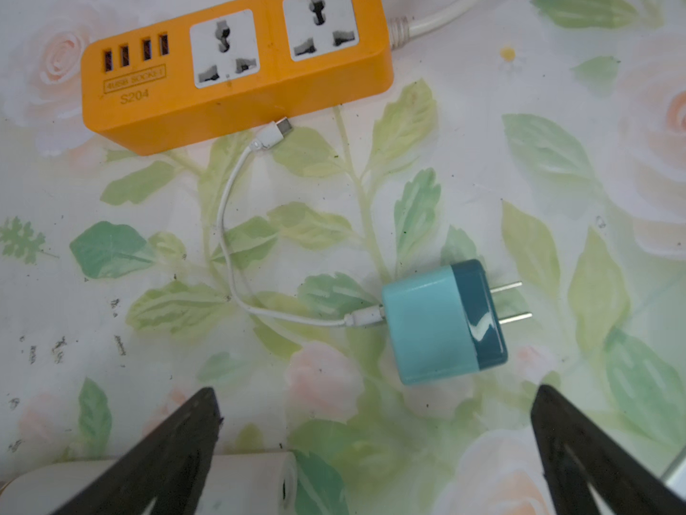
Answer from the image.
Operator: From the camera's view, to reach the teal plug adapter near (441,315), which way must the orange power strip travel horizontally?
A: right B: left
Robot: A: right
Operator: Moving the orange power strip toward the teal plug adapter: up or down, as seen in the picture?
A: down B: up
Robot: A: down
